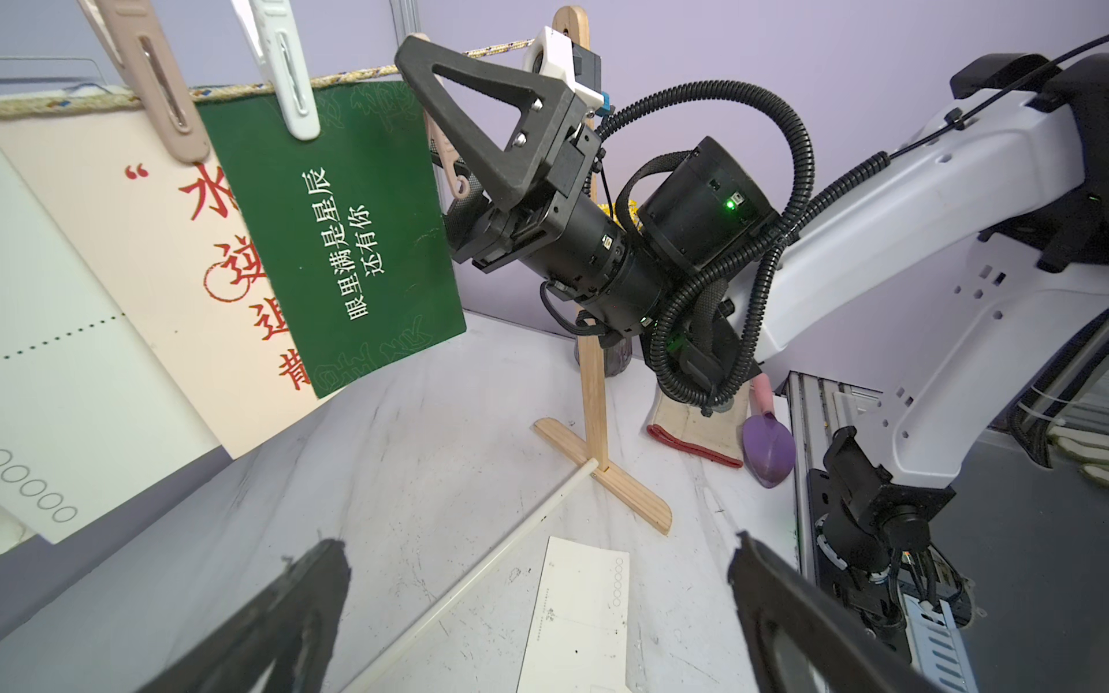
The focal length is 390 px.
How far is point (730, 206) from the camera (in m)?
0.227
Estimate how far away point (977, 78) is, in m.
0.232
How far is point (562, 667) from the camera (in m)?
0.357
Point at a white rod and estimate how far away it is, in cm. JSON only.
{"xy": [441, 607], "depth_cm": 39.3}
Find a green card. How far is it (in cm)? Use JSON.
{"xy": [337, 198], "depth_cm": 20.0}
